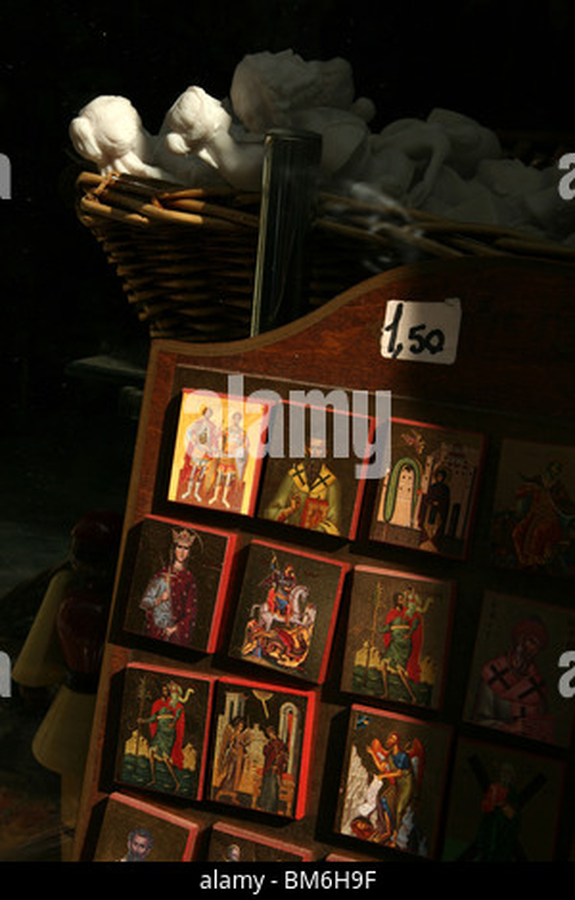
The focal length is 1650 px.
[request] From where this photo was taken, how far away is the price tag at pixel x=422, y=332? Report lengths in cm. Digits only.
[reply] 74.8
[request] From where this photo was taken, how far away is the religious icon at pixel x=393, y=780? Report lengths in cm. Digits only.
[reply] 74.8
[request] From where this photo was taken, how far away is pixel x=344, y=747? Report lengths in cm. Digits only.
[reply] 76.0
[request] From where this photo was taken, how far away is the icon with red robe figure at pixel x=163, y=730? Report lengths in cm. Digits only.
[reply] 79.5
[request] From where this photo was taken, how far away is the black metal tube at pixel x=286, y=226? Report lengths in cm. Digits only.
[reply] 79.7
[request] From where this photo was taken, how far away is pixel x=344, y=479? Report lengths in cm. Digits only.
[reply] 76.1
